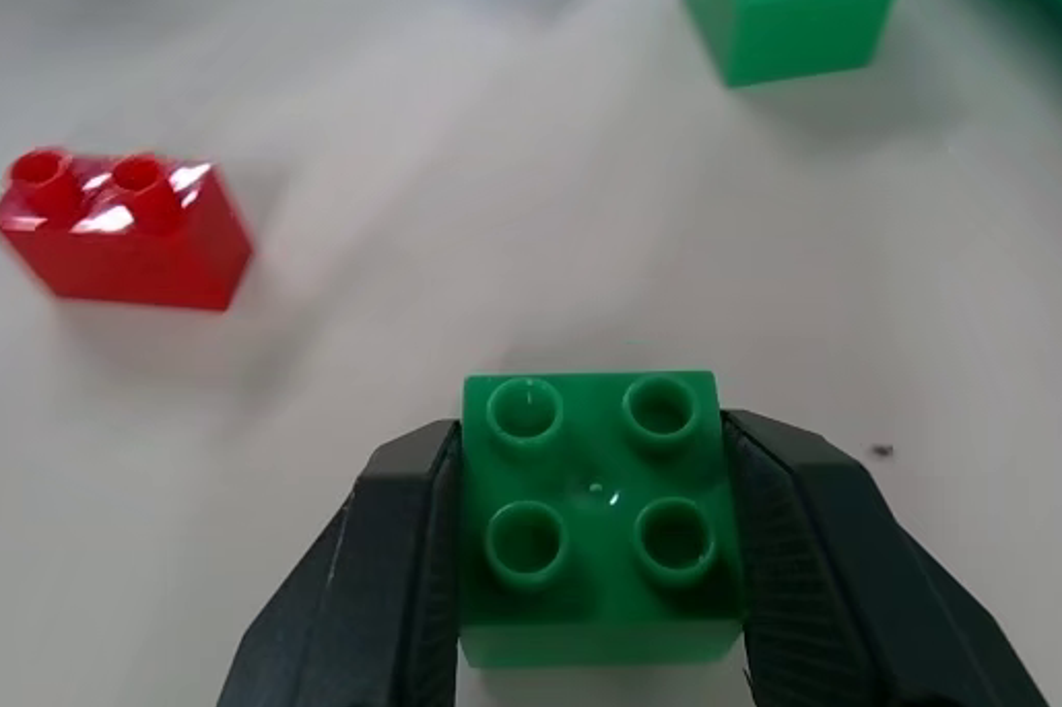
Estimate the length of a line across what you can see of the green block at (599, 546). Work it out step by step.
True span: about 3.5 cm
Edge pixels: (597, 374), (602, 665)
Span in the image = sqrt((602 - 597)^2 + (665 - 374)^2) = 291 px
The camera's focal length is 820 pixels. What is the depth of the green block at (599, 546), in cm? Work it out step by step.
Distance from the camera = focal length * true span / span in the image = 820 * 3.5 / 291 = 9.9 cm
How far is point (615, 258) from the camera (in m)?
0.15
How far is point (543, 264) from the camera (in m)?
0.15
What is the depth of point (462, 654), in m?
0.10
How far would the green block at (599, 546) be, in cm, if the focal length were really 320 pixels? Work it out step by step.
Distance from the camera = focal length * true span / span in the image = 320 * 3.5 / 291 = 3.8 cm
